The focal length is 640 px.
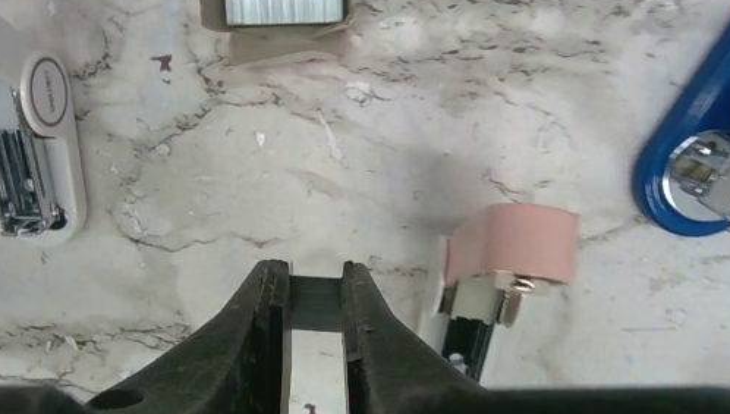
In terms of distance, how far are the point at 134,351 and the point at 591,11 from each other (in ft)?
0.636

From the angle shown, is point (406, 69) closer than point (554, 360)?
Yes

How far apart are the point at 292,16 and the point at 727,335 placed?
0.583 ft

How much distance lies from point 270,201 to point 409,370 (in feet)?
0.441

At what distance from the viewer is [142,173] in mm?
210

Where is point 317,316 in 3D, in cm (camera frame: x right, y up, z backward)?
(-1.2, -2.6, -15.2)

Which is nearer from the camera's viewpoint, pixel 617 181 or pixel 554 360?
pixel 617 181

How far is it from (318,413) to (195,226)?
3.33 inches

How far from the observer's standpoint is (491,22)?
18.8 cm

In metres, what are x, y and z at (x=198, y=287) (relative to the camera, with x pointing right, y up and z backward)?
(-0.059, -0.028, -0.223)

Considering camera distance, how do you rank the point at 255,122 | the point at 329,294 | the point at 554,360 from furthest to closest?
the point at 554,360 → the point at 255,122 → the point at 329,294

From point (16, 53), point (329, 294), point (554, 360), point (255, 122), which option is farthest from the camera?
point (554, 360)

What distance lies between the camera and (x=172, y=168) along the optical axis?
0.208 meters

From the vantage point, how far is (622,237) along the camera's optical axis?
209 mm

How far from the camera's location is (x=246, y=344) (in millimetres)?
94

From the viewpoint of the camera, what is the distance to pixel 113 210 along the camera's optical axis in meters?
0.215

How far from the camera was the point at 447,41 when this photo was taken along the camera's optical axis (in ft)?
0.626

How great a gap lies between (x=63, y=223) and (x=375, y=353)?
0.156 m

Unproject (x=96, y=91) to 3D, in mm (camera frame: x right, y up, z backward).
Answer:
(-87, 37, -201)

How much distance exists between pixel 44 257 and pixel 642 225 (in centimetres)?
20.5

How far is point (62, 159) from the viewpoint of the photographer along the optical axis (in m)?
0.200

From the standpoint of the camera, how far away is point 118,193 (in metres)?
0.213
